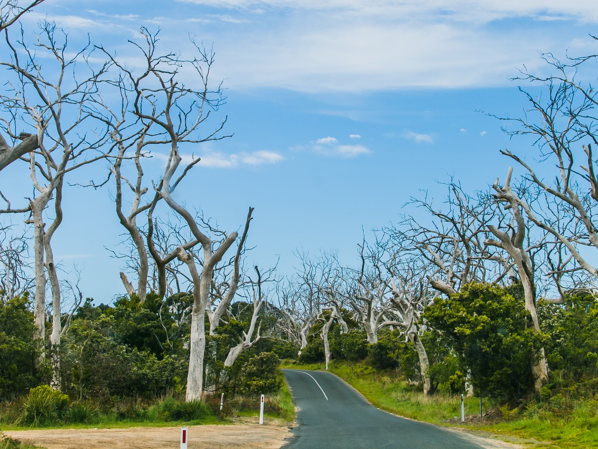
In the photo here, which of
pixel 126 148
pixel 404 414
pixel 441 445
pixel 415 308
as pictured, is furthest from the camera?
pixel 415 308

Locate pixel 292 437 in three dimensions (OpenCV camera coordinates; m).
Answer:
(-0.20, 6.07, 15.87)

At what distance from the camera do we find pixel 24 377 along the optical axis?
1720cm

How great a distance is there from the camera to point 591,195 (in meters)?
18.1

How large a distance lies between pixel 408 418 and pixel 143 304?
12204mm

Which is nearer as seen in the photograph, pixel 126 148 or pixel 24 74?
pixel 24 74

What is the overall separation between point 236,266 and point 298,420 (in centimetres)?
685

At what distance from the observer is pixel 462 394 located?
842 inches

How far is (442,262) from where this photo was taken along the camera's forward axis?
30.6 meters

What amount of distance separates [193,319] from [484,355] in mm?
10417

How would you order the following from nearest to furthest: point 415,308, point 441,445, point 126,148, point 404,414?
point 441,445
point 126,148
point 404,414
point 415,308

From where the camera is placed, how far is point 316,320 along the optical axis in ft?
226

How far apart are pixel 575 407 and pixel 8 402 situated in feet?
54.9

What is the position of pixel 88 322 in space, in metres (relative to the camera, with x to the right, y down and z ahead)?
(-7.44, 3.47, 19.51)

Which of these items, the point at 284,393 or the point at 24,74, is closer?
the point at 24,74

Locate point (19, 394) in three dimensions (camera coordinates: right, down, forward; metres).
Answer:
(-8.64, 5.25, 17.07)

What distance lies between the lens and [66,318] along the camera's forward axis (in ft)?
99.2

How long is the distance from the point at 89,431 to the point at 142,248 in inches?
439

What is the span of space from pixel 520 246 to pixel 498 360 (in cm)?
459

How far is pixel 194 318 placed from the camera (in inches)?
768

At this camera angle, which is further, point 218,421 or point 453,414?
point 453,414

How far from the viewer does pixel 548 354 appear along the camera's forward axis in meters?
19.7

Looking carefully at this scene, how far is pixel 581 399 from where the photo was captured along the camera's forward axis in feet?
56.2
